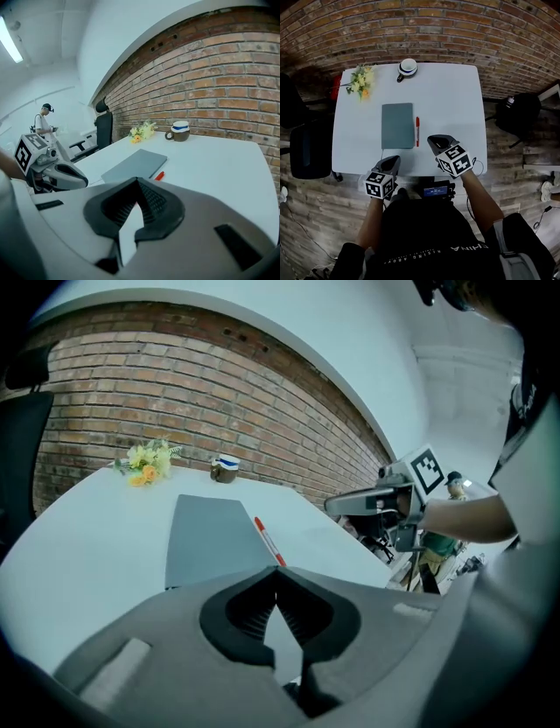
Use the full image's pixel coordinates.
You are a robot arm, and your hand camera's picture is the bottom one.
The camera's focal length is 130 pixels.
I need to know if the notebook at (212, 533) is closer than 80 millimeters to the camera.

No.

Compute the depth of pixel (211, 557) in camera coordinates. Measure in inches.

6.5 inches.

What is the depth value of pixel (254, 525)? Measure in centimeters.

27.0 centimeters.

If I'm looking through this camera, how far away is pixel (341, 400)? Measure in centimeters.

71.2 centimeters.

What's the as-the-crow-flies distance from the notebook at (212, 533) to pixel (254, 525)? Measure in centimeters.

8.8 centimeters.

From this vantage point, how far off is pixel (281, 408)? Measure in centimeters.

60.3 centimeters.

